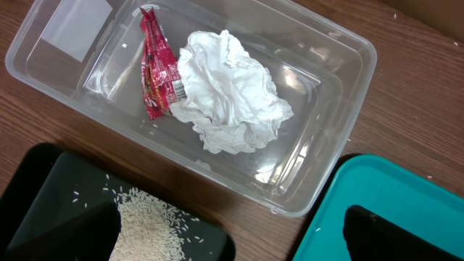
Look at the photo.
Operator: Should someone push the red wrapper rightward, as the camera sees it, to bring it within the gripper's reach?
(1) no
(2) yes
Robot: (2) yes
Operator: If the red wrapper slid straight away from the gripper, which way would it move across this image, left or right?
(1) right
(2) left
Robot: (2) left
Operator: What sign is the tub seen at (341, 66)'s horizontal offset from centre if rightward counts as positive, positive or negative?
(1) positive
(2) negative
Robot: (1) positive
